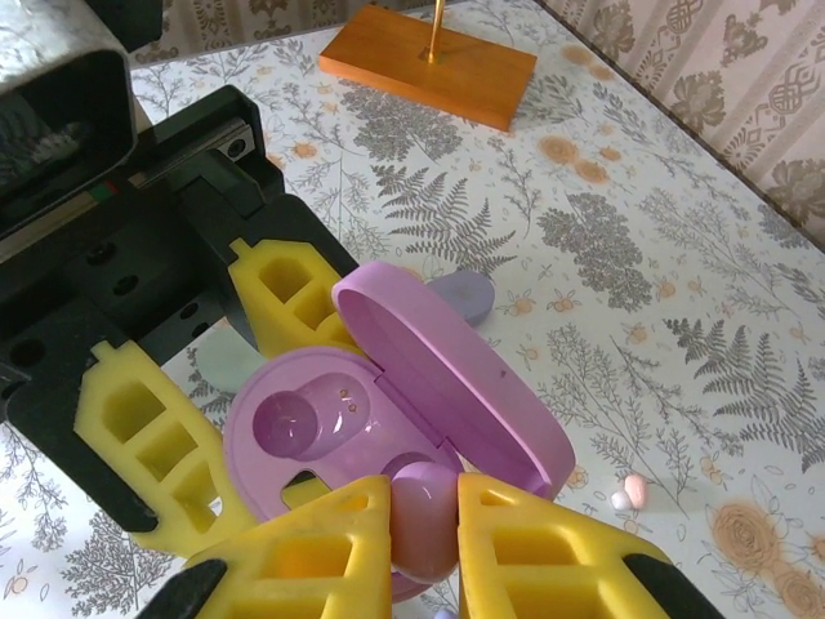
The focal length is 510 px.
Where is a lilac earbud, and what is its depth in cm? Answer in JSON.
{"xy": [426, 495], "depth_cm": 8.7}
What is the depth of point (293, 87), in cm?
52.0
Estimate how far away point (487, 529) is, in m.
0.070
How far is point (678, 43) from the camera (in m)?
0.538
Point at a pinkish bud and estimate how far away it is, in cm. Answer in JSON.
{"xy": [632, 490], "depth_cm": 32.5}
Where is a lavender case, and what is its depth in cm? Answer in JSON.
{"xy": [467, 294], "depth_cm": 37.4}
